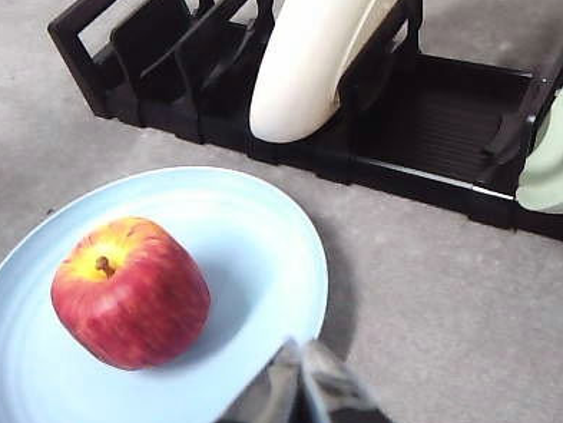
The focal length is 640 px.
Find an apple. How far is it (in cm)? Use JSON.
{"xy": [128, 290], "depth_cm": 28.5}
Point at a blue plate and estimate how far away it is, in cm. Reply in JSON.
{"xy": [58, 416], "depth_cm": 32.7}
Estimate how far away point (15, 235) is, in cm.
42.5
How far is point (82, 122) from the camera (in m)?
0.488
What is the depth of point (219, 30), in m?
0.425
